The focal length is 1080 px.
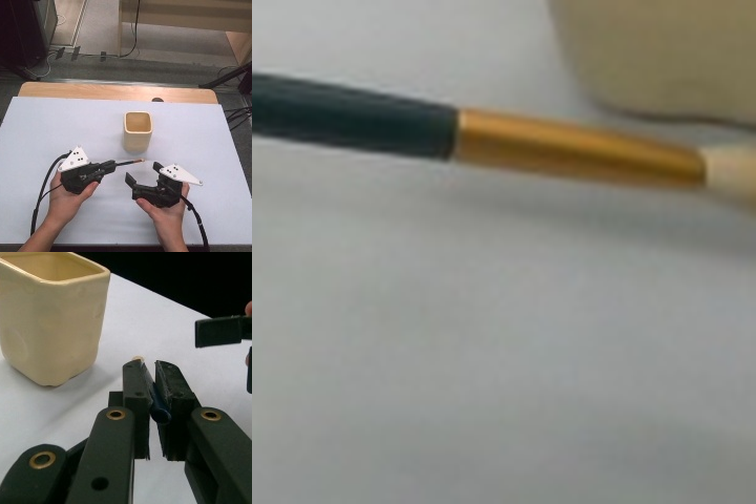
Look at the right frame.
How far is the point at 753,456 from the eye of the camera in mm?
192

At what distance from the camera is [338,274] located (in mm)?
232

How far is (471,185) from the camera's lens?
242mm

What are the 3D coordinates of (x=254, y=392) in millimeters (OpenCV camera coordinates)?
(-51, 29, 215)

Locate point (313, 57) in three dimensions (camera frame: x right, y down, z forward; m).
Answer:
(-0.051, -0.052, 0.283)

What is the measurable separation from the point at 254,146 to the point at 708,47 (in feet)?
0.372

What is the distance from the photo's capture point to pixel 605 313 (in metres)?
0.214

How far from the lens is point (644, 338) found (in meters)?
0.210

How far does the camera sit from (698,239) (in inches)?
8.74

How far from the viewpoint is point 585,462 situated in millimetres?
195

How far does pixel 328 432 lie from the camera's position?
207 mm

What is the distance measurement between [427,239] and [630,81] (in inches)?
2.11

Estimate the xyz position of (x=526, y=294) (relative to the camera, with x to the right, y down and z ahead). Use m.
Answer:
(0.003, 0.008, 0.220)

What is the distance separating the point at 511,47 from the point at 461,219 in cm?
5.7

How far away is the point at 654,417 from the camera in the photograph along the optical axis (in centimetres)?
19.9
